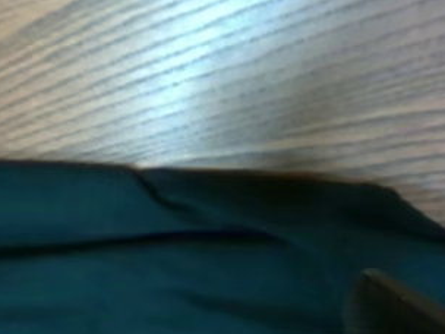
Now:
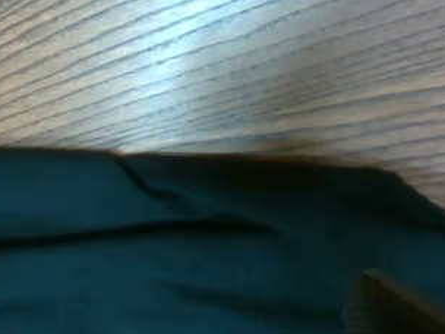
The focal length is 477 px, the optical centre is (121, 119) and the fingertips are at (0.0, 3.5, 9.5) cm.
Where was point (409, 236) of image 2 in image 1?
[406, 248]
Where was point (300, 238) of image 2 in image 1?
[305, 248]
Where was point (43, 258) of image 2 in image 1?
[62, 265]
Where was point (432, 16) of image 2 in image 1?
[424, 46]
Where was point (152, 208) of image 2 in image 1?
[167, 219]
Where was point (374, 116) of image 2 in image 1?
[372, 136]
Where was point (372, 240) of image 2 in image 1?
[372, 252]
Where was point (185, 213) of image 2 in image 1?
[197, 223]
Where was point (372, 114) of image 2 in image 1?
[371, 134]
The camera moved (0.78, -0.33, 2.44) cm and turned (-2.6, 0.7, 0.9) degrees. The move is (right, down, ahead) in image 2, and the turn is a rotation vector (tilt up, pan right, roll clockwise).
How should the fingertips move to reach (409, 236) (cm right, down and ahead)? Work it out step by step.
In image 1: (406, 248)
Lens distortion: small
With the camera's turn undone = (406, 248) rotated by (2.6, -0.7, -0.9) degrees = (397, 220)
Parallax in y = 220 - 236 = -16 px
Pixels from centre = 220 - 119 = 101 px
Depth = (focal length * move down - pixels from centre * move ahead) / parallax = (477 * (-0.33) - 101 * 2.44) / (-16) = (-157.41 - 246.44) / (-16) = -403.85 / (-16) = 25.2 cm
Right of the camera ≈ 15.4 cm
Down from the camera ≈ 6.3 cm
Offset = (right, down, depth) - fingertips = (15.4, 6.3, 25.2) - (0.0, 3.5, 9.5) = (15.4, 2.8, 15.7) cm
Between the fingers? no
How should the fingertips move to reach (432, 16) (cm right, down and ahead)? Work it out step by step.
In image 1: (424, 46)
Lens distortion: small
With the camera's turn undone = (424, 46) rotated by (2.6, -0.7, -0.9) degrees = (417, 20)
Parallax in x = 417 - 432 = -15 px
Pixels from centre = 417 - 121 = 296 px
Depth = (focal length * move right - pixels from centre * move ahead) / parallax = (477 * 0.78 - 296 * 2.44) / (-15) = (372.06 - 722.24) / (-15) = -350.18 / (-15) = 23.3 cm
Right of the camera ≈ 15.4 cm
Down from the camera ≈ -5.1 cm
Offset = (right, down, depth) - fingertips = (15.4, -5.1, 23.3) - (0.0, 3.5, 9.5) = (15.4, -8.6, 13.8) cm
Between the fingers? no
